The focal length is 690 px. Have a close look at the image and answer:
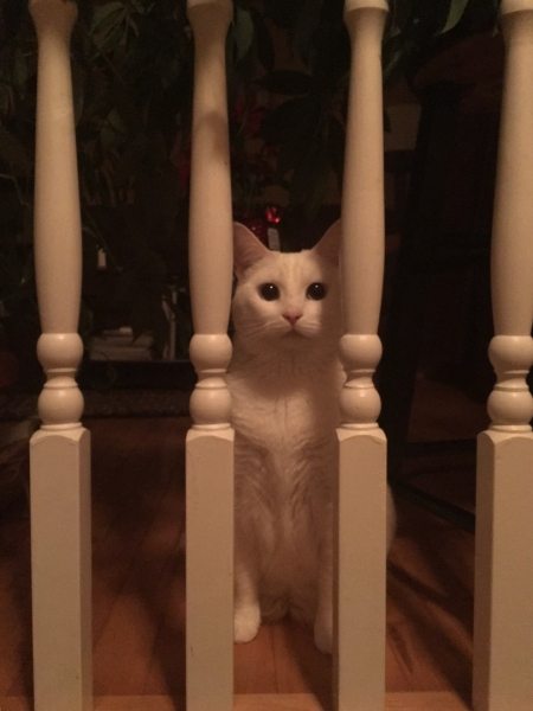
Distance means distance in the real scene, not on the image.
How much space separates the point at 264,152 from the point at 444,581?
3.42 ft

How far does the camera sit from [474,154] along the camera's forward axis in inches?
82.3

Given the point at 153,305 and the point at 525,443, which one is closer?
the point at 525,443

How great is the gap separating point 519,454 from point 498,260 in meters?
0.18

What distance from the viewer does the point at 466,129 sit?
6.73 ft

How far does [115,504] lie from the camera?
1333mm

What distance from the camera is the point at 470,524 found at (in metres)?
0.97

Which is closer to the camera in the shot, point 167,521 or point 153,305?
point 153,305

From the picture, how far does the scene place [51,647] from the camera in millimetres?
630

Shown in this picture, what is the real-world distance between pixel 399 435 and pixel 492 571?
628 millimetres

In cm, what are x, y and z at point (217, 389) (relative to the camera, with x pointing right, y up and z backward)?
(-5, -3, -63)

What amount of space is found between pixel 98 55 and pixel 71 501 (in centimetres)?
53

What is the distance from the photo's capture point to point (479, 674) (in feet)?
2.11

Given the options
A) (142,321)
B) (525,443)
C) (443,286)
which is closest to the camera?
(525,443)

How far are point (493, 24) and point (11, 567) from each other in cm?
98

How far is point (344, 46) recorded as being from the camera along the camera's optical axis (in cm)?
72

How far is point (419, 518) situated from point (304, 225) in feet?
1.88

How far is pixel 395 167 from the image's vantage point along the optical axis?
161 centimetres

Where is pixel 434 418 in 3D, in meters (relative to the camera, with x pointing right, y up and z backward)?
(0.52, -0.20, -2.13)

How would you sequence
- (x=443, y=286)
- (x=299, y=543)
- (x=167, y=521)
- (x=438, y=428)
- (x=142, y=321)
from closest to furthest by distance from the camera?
(x=299, y=543), (x=142, y=321), (x=167, y=521), (x=438, y=428), (x=443, y=286)

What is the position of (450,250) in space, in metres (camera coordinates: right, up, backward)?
(0.32, 0.18, -1.19)

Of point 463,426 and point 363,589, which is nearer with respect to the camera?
point 363,589

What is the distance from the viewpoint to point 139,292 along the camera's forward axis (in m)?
1.02
